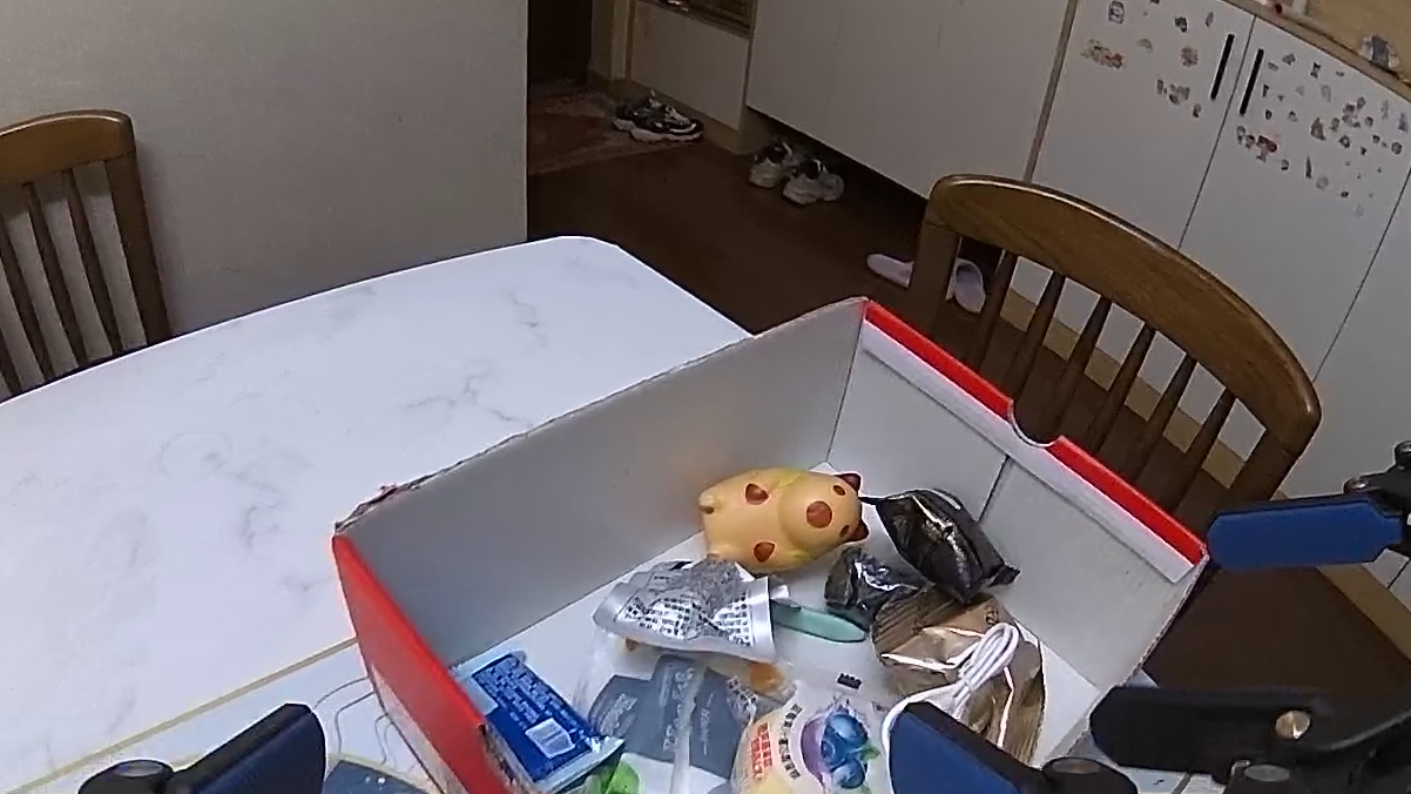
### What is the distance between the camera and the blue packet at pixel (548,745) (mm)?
309 millimeters.

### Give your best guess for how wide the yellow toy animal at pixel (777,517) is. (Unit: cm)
4.6 centimeters.

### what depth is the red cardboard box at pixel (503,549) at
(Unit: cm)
34.7 centimeters.

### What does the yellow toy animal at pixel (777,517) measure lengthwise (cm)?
7.1 centimeters.

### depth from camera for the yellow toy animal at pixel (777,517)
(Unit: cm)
38.7 centimeters.

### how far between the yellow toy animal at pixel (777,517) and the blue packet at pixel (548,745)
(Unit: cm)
14.9 centimeters.

